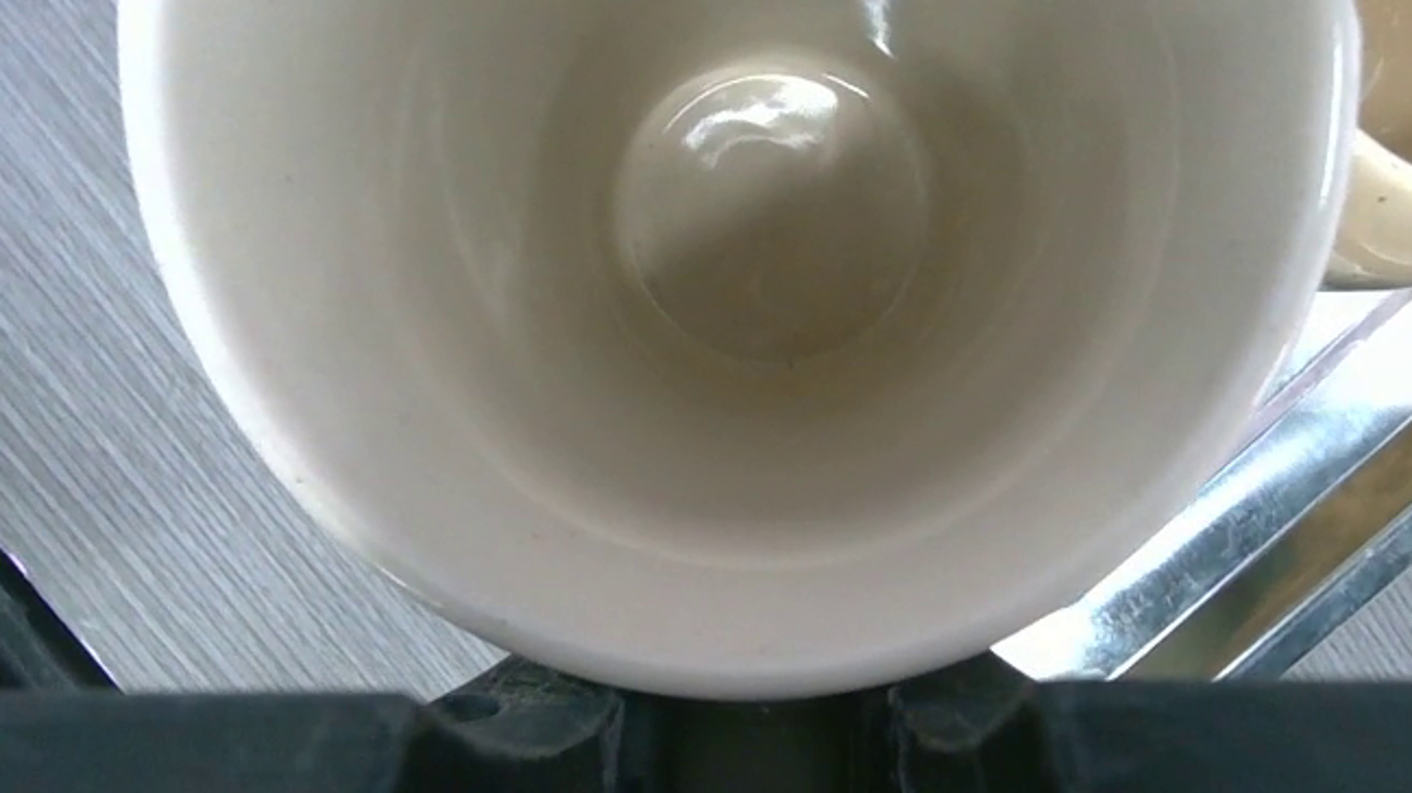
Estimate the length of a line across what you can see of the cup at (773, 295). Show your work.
Real span ≈ 8.7 cm
Edges: (171, 295), (1310, 295)
Span in pixels = 1310 − 171 = 1139 px
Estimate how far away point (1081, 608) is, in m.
0.219
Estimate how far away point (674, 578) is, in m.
0.080
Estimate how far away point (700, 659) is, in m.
0.074
